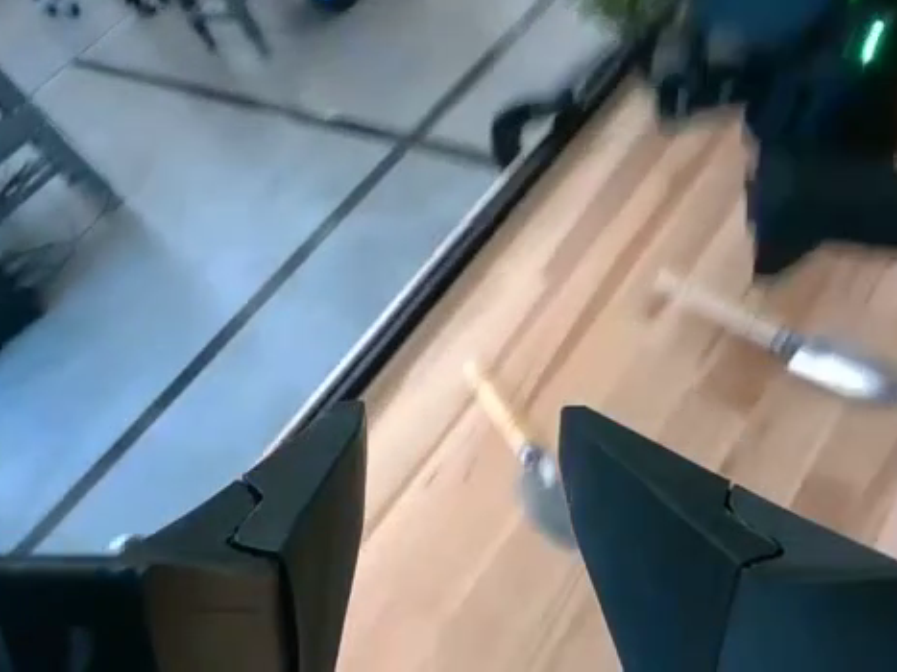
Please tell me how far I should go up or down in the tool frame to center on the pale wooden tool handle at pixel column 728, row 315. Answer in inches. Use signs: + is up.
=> -3.6
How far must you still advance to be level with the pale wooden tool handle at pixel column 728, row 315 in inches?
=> 13.6
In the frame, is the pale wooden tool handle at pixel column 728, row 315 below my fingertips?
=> no
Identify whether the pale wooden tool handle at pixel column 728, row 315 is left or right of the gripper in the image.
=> right
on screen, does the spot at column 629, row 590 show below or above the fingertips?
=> below
